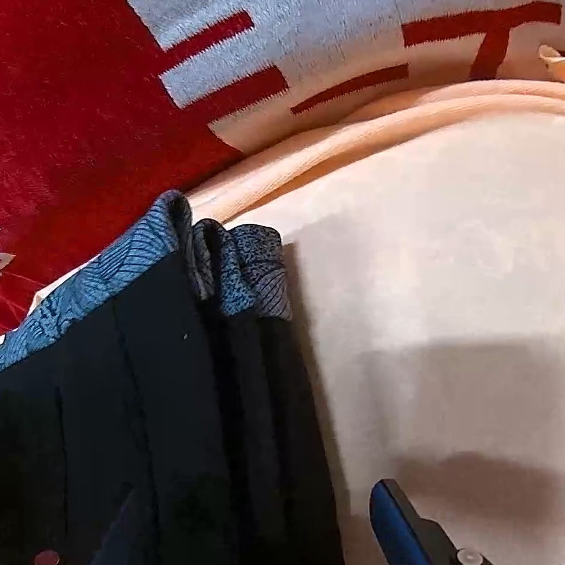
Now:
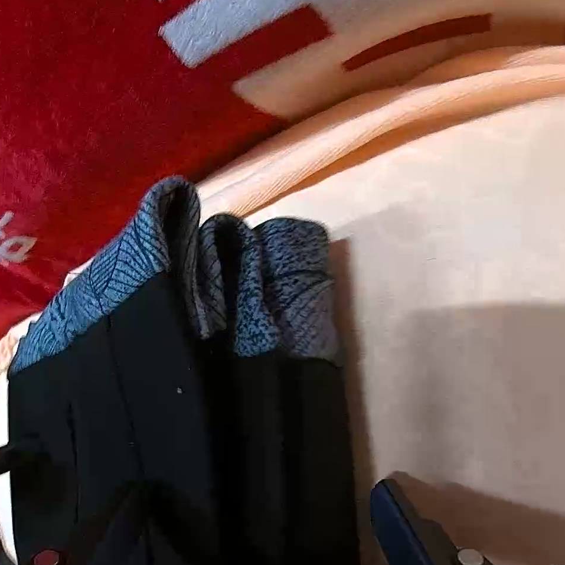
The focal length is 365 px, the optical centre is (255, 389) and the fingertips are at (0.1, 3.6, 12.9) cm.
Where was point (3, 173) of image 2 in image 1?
out of view
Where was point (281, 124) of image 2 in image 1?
[238, 157]
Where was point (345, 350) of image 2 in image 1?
[298, 323]
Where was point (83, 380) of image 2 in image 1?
[81, 360]
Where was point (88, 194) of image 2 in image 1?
[74, 212]
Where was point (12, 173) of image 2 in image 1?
[7, 188]
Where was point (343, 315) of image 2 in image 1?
[294, 298]
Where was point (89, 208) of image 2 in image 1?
[71, 225]
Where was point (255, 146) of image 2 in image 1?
[218, 174]
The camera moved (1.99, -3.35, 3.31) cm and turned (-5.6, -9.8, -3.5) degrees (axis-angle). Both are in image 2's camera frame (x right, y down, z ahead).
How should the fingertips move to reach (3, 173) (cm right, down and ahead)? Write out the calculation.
Match in image 1: out of view, so can't triangulate
Depth ≈ 15.5 cm
Right of the camera ≈ -15.6 cm
Down from the camera ≈ -13.4 cm
Offset = (right, down, depth) − fingertips = (-15.6, -13.4, 15.5) − (0.1, 3.6, 12.9) = (-15.7, -17.0, 2.6) cm
Would the fingertips close on that exact spot? no
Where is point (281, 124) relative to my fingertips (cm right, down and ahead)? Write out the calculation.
Match in image 1: (238, 157)
Lens distortion: too large to triangulate
Depth ≈ 14.6 cm
Right of the camera ≈ 1.3 cm
Down from the camera ≈ -13.2 cm
Offset = (right, down, depth) − fingertips = (1.3, -13.2, 14.6) − (0.1, 3.6, 12.9) = (1.2, -16.8, 1.7) cm
Would the fingertips close on that exact spot? no
